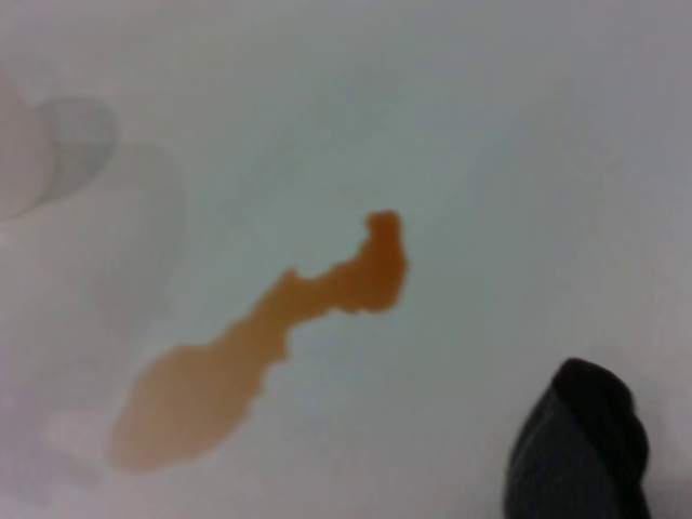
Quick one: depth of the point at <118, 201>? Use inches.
~13.2 in
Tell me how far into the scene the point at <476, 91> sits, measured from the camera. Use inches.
~13.2 in
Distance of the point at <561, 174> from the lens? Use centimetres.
~30.3 cm
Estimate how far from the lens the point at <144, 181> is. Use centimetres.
~34.1 cm
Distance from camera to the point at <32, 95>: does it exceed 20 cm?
yes
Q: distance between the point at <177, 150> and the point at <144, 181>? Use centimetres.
~2.4 cm
